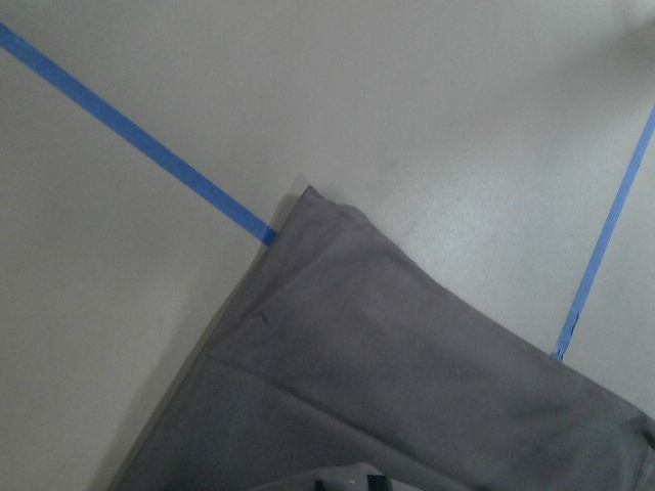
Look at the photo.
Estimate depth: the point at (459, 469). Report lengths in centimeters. It's 28.8 centimeters away.
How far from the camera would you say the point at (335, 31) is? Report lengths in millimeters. I'd estimate 307 millimeters.
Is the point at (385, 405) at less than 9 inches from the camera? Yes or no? No.
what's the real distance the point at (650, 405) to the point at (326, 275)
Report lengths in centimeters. ~27.5 centimeters
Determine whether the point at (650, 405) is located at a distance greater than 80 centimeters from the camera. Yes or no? No.
